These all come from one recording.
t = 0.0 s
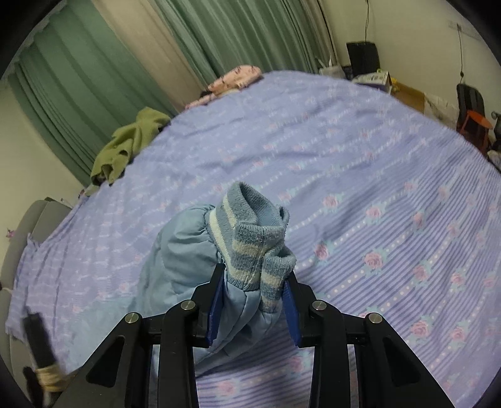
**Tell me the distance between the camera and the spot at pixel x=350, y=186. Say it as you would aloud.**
ten inches

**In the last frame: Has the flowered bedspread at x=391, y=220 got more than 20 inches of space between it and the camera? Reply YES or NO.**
NO

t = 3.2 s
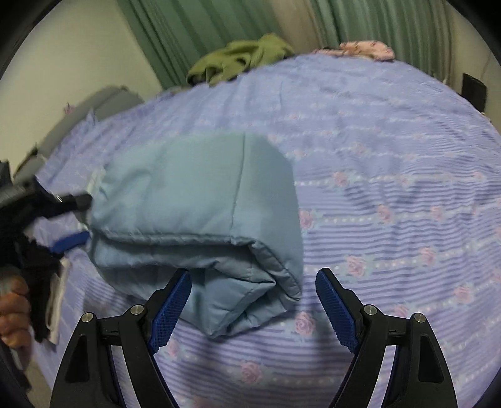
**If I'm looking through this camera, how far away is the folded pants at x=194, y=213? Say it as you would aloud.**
four inches

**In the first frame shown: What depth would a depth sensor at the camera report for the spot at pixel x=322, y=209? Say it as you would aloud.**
ten inches

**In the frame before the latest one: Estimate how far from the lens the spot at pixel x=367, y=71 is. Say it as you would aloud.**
fifty-two inches

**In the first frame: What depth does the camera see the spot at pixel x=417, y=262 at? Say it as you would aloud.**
six inches

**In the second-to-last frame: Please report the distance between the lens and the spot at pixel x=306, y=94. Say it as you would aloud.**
twenty inches

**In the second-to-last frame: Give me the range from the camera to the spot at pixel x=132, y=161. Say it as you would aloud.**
twenty-nine inches

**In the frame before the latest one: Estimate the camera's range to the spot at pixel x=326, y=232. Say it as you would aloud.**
nine inches

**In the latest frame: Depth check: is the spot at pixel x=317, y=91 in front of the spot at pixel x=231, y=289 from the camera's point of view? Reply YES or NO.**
NO

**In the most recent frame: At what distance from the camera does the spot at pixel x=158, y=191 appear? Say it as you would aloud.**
five inches

